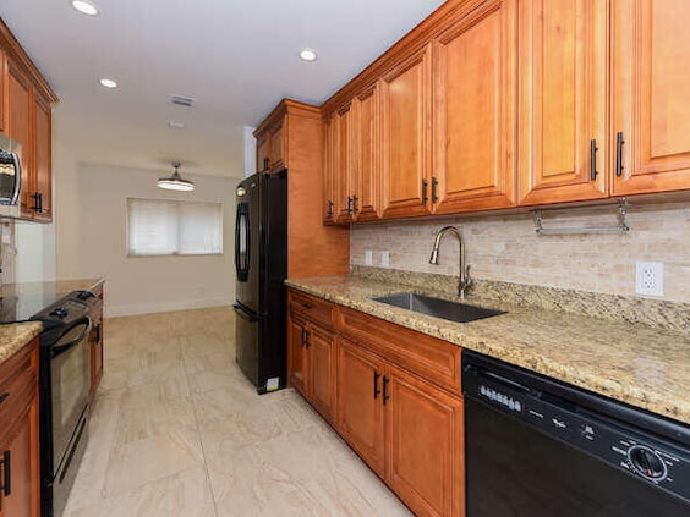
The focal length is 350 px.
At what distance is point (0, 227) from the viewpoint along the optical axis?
2.93 metres

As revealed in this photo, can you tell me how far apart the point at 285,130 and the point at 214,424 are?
2280 mm

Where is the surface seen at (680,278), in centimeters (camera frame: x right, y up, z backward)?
(117, -7, -115)

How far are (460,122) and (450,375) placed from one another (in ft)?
3.85

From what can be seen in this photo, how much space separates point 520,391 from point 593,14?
1.25 meters

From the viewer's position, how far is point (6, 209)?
1.79 m

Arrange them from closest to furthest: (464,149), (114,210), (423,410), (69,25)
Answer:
(423,410) → (464,149) → (69,25) → (114,210)

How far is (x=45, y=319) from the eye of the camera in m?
1.50

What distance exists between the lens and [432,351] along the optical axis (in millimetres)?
1328

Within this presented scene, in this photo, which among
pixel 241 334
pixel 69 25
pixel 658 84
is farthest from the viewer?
pixel 241 334

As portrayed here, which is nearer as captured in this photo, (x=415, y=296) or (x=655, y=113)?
(x=655, y=113)

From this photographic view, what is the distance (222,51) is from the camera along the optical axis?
2.21 meters

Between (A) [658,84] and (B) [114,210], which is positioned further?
(B) [114,210]

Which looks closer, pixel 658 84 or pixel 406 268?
pixel 658 84

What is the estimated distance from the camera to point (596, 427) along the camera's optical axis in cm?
81

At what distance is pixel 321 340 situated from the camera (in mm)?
2260

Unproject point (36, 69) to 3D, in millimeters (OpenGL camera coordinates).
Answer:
(-2085, 1284, -2446)

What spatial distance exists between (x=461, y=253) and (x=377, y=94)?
1.18 metres

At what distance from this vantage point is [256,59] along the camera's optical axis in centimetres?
229

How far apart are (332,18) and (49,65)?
6.62 ft

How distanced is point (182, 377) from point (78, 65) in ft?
8.26

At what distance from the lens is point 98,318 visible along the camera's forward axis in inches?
108

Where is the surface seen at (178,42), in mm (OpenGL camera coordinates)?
(-995, 1297, -2123)
